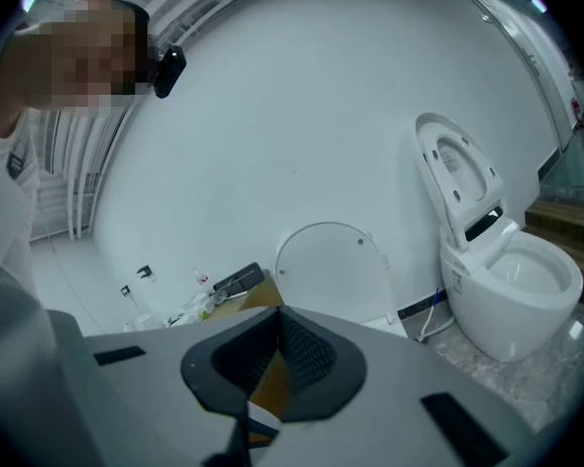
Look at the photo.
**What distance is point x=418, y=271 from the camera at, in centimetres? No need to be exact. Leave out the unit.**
72

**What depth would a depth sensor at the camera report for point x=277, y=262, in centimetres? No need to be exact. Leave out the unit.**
52

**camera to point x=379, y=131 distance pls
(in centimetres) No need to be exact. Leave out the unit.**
60

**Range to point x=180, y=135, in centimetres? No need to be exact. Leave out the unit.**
78

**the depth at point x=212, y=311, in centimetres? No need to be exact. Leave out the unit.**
64

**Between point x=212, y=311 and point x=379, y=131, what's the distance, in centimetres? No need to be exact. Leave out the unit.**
119

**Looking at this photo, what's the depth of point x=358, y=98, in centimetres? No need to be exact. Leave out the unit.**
57

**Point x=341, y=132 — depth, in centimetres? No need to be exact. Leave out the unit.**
64

